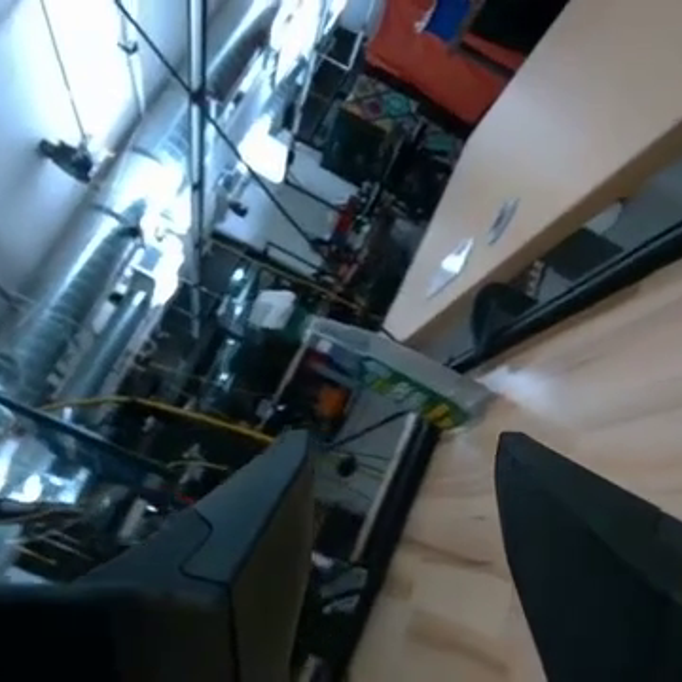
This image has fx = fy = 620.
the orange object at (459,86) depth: 140.3 inches
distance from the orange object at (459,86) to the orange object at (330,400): 109.4 inches
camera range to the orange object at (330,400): 209.9 inches
